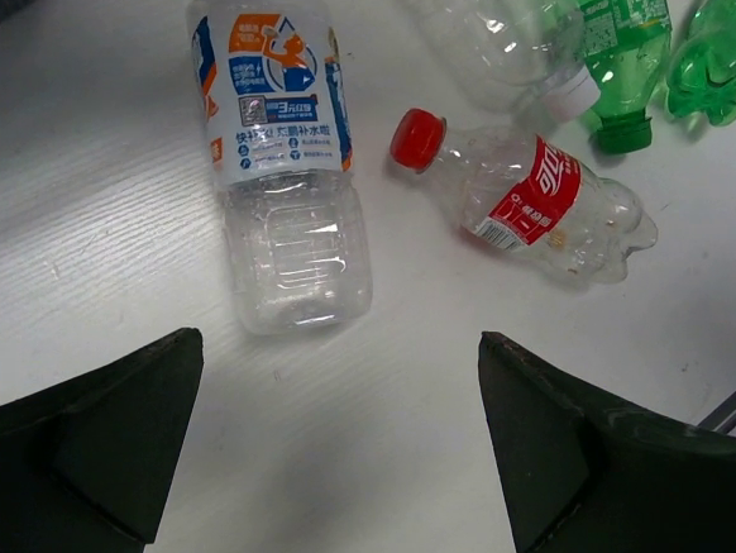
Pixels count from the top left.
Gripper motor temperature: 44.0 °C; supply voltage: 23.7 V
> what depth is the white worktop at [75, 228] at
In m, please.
about 0.239 m
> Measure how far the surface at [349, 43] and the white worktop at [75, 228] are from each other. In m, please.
about 0.180 m
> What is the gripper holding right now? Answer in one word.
Nothing
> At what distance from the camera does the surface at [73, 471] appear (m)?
about 0.082 m
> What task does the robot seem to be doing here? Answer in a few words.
Picking up empty bottles
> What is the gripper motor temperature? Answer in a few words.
44.0 °C
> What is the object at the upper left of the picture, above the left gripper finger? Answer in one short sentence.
It is a clear plastic bottle with a white, blue and orange label.
